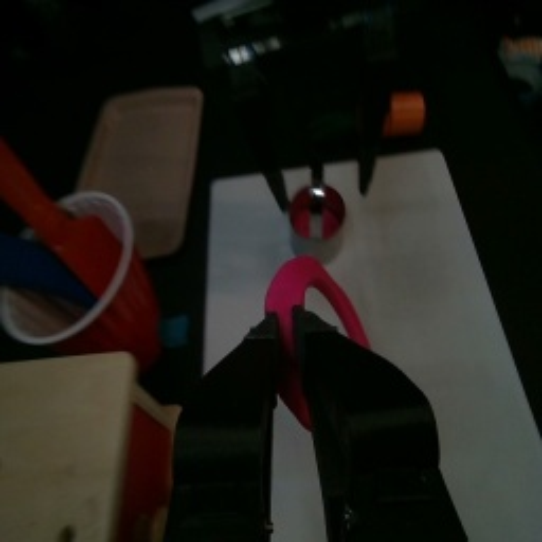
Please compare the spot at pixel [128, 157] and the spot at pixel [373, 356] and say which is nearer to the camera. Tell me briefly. The spot at pixel [373, 356] is nearer.
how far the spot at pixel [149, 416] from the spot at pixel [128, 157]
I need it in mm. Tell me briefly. About 268 millimeters.
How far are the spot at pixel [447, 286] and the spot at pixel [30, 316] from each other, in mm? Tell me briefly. Straight line: 337 millimeters.
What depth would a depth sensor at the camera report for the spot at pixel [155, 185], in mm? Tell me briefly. Depth: 375 millimeters.
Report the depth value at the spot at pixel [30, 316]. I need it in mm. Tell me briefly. Around 230 millimeters.
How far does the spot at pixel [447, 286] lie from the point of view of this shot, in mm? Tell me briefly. The camera is 299 millimeters from the spot at pixel [447, 286].
